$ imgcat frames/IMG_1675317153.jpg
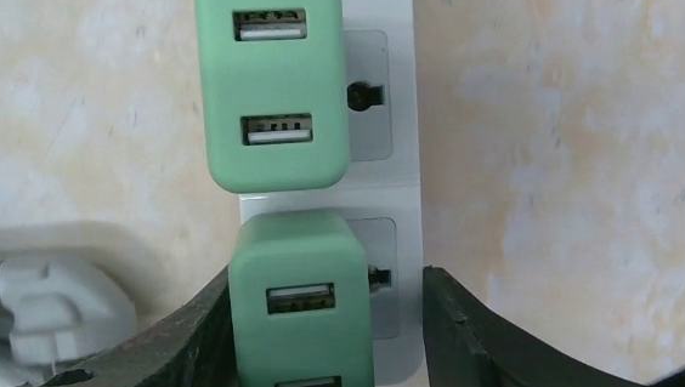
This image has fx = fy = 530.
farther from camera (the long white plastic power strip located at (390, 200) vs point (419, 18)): Point (419, 18)
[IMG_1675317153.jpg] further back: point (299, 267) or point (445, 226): Point (445, 226)
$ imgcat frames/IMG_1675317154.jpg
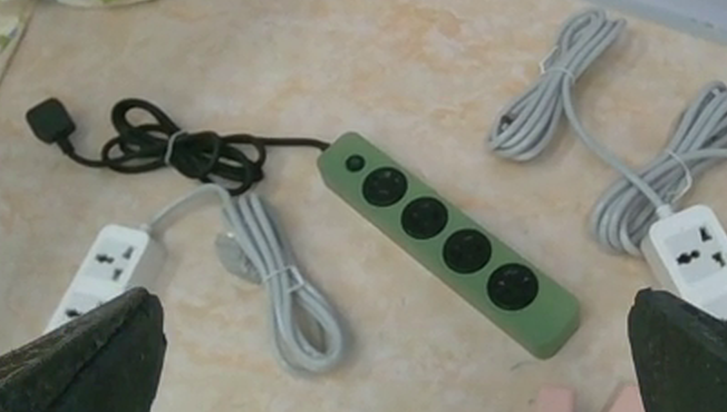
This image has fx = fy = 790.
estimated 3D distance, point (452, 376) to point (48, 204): 16.1 in
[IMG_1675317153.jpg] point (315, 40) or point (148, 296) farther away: Point (148, 296)
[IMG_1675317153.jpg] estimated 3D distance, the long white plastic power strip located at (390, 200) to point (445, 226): 2.2 in
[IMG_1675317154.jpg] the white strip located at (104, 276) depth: 25.5 in
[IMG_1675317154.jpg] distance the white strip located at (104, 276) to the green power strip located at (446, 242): 10.9 in
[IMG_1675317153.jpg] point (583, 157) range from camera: 7.3 in
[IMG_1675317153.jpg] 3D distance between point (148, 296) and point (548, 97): 6.1 in
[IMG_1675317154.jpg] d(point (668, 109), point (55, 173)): 22.0 in
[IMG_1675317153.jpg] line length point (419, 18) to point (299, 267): 4.3 in
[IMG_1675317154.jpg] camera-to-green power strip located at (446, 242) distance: 23.4 in
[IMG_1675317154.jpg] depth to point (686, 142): 23.0 in
